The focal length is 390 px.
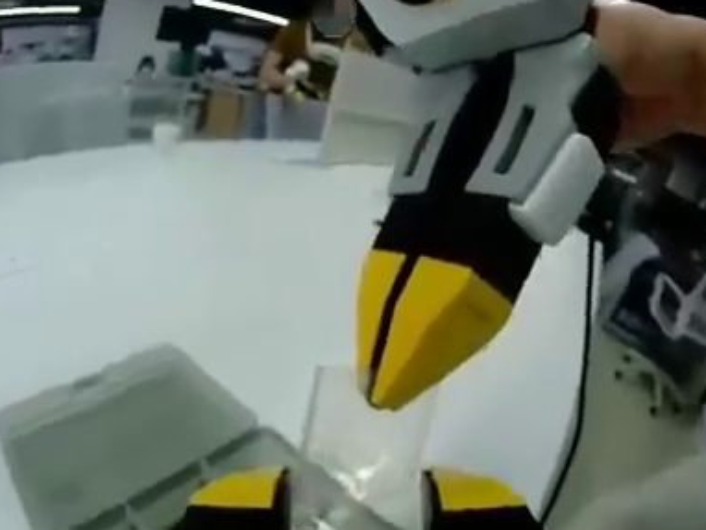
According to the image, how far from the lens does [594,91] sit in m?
0.091

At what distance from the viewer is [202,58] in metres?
3.858

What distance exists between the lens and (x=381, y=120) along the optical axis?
1326mm

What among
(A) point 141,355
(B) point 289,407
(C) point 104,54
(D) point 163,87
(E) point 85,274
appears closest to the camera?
(A) point 141,355

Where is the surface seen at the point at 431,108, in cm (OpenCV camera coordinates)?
(3.1, -6.3, 14.5)

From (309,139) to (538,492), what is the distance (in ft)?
4.966

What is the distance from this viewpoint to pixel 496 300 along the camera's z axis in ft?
0.329

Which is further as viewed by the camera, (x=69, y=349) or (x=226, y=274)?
(x=226, y=274)

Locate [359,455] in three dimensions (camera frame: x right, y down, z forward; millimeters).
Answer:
(2, 60, 113)

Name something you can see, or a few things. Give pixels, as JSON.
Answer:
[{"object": "black cable", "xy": [581, 409]}, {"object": "clear plastic divider", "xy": [344, 427]}]

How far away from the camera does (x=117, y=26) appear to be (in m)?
3.196

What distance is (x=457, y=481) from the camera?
3.54 inches

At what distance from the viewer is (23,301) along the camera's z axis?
0.312 m

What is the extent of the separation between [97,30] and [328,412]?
4.900 metres

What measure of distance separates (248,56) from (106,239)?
453.9cm

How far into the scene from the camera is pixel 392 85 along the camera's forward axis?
4.231 ft

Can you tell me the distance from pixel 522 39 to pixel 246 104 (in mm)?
4135

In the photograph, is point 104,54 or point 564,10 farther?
point 104,54
